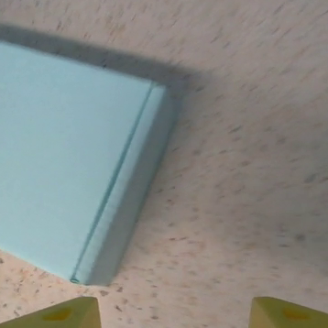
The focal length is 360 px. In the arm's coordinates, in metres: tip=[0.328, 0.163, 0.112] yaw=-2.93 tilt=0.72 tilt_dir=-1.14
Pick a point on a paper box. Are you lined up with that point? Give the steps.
Paper box: at (13, 150)
Going straight down, the gripper lands at: (210, 292)
Error right in the picture ≈ -0.095 m
Error up in the picture ≈ 0.073 m
Picture right, in the arm's axes = (cos(yaw), sin(yaw)) = (cos(-2.93), sin(-2.93)) = (-0.978, -0.210)
Picture up, in the arm's axes = (-sin(yaw), cos(yaw)) = (0.210, -0.978)
Move = error right × picture right + error up × picture up = -0.095 × (-0.978, -0.210) + 0.073 × (0.210, -0.978) = (0.108, -0.051) m
Goal = tip + move = (0.328, 0.163) + (0.108, -0.051) = (0.436, 0.112) m
Distance to move = √(0.108² + (-0.051)²) = 0.119 m
Lined up (within 0.02 m)? 0.119 ≥ 0.02, so no
